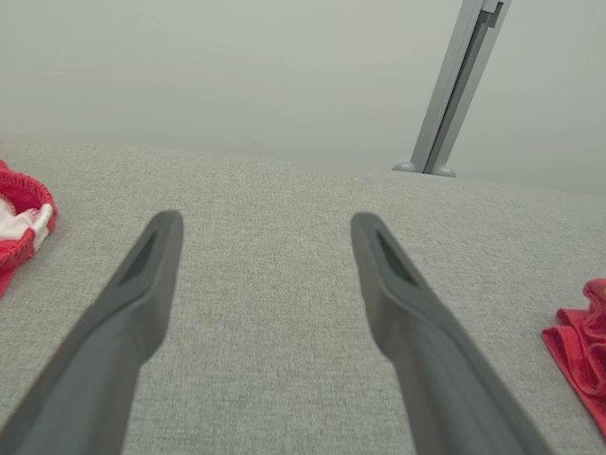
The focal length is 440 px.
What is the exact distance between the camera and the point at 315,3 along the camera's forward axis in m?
0.59

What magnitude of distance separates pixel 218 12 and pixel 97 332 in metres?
0.62

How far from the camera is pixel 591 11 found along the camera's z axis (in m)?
0.62

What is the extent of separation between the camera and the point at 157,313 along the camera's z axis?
0.08 meters

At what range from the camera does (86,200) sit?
0.30 m

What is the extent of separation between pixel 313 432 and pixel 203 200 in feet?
0.62

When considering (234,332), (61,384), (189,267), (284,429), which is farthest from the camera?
(189,267)

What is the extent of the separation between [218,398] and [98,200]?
18.0cm

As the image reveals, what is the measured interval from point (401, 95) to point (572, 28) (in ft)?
0.85

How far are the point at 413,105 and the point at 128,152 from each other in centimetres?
46.8

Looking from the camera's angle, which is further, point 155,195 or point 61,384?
point 155,195

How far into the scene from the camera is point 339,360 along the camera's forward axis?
0.738 feet

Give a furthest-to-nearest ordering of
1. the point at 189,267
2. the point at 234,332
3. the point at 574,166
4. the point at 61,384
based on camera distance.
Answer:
1. the point at 574,166
2. the point at 189,267
3. the point at 234,332
4. the point at 61,384

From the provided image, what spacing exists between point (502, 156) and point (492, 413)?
0.77 metres

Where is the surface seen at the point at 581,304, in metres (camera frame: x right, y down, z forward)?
(0.177, 0.049, 0.290)

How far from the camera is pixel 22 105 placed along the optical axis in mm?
656

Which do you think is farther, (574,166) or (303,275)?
(574,166)

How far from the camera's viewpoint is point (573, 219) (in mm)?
398

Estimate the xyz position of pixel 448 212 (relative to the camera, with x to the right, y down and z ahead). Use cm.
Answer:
(12.0, -1.3, 37.0)

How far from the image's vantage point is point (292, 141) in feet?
2.34

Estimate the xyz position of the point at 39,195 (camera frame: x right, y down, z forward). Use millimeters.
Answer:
(-164, -19, 264)

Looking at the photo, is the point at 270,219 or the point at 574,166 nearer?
the point at 270,219

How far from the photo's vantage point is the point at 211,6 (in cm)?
58.8
